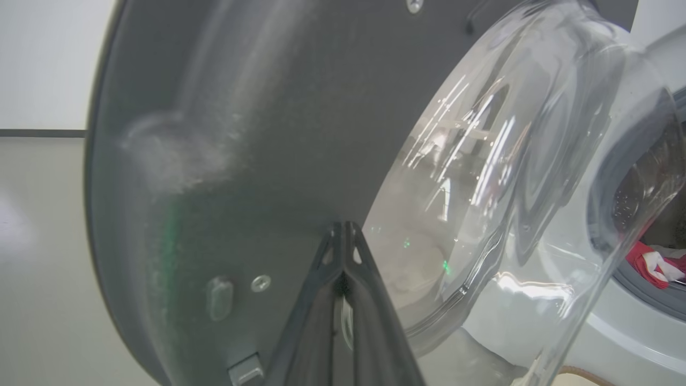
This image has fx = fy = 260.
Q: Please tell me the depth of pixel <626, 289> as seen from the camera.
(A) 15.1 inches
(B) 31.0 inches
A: A
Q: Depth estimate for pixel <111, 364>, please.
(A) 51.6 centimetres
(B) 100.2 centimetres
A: A
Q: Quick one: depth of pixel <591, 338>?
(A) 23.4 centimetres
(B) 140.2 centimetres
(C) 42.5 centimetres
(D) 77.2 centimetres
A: C
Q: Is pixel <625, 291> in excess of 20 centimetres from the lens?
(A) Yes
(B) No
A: A
